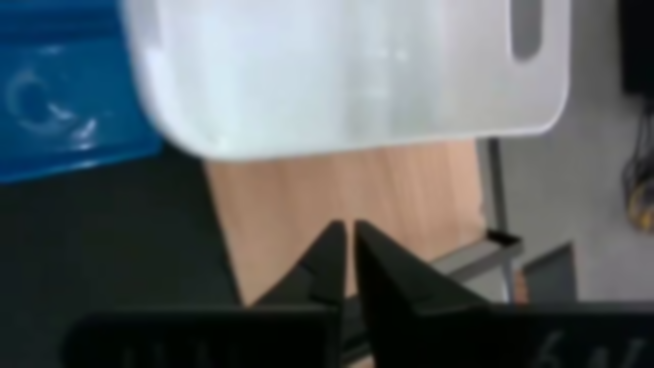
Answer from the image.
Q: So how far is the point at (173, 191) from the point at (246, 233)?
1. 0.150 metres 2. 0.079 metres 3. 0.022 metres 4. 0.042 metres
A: 1.
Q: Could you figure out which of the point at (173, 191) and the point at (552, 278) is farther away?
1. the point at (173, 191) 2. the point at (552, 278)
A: 2.
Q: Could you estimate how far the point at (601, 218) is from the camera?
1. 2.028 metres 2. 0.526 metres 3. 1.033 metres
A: 1.
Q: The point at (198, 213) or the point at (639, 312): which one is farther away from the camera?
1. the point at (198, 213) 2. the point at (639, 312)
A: 1.
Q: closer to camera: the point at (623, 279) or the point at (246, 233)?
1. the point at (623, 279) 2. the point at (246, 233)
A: 2.
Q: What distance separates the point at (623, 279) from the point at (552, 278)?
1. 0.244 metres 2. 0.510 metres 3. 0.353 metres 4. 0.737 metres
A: 4.
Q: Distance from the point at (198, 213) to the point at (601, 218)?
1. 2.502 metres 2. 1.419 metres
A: 1.
